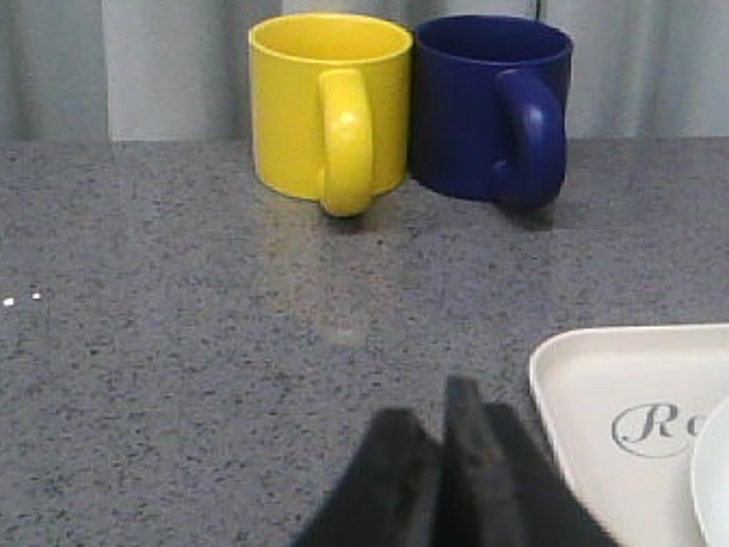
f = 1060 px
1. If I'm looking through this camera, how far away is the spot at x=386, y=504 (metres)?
Roughly 0.096 metres
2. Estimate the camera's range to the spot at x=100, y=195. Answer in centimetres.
Roughly 58.8 centimetres
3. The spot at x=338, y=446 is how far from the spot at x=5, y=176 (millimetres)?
Roughly 305 millimetres
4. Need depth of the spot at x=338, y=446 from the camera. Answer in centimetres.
Roughly 39.9 centimetres
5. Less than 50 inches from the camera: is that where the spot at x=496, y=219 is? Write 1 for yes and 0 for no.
1
